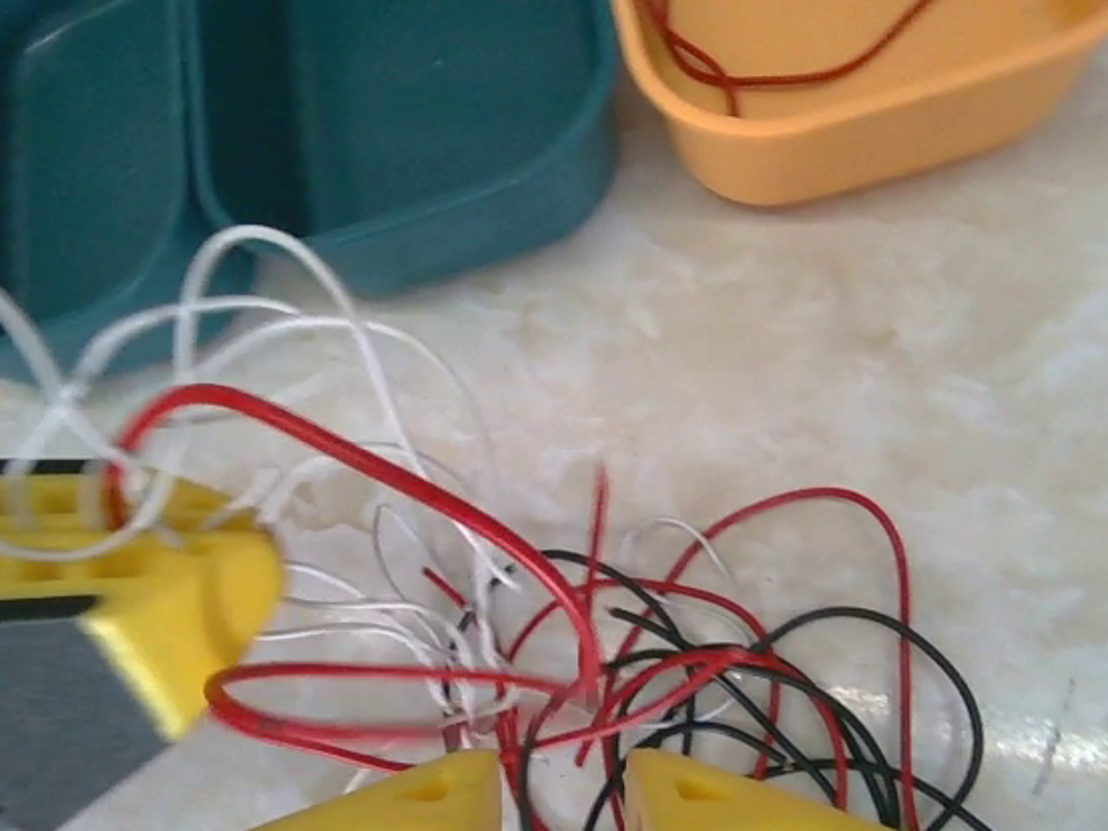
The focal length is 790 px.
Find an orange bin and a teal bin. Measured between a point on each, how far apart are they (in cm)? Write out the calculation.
Orange bin: pixel (974, 71), depth: about 22.6 cm
Teal bin: pixel (430, 139), depth: about 34.8 cm
Gap across the image: about 18.0 cm
Depth gap = 34.8 - 22.6 = 12.2 cm
Total distance = sqrt(gap across the image^2 + depth gap^2) = sqrt(18.0^2 + 12.2^2) = 21.7 cm
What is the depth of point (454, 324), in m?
0.33
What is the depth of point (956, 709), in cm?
25.2
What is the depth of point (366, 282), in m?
0.31
